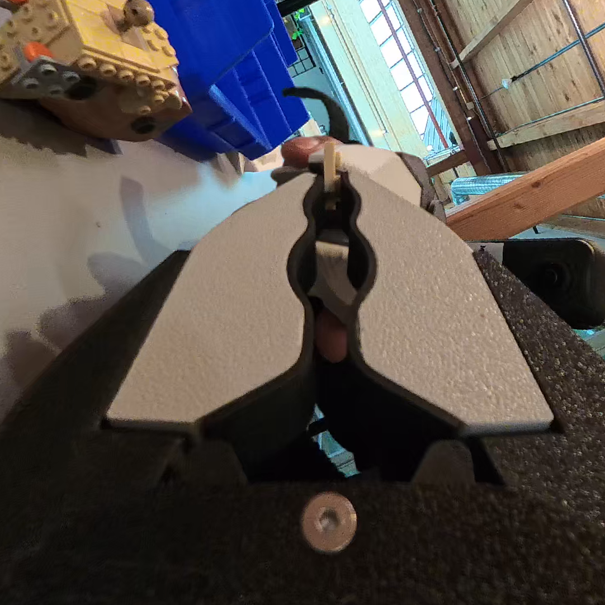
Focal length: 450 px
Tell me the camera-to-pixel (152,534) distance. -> ~6 cm
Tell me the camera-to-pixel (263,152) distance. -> ~44 cm
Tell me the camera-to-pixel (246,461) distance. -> ~8 cm
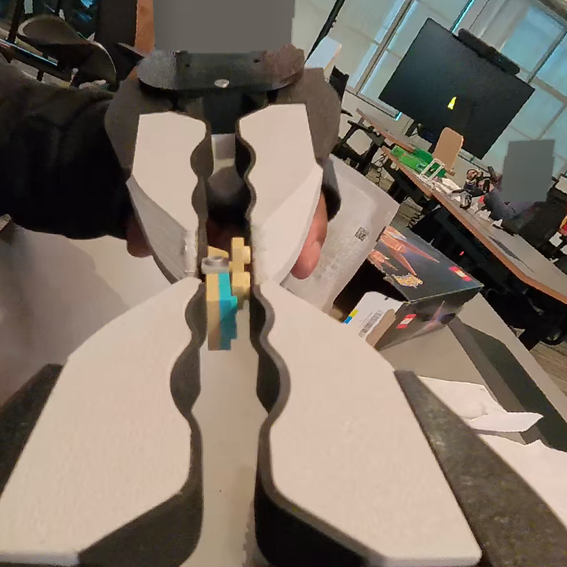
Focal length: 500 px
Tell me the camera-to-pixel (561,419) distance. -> ~68 cm
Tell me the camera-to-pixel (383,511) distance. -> ~7 cm
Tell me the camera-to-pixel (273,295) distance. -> ~12 cm
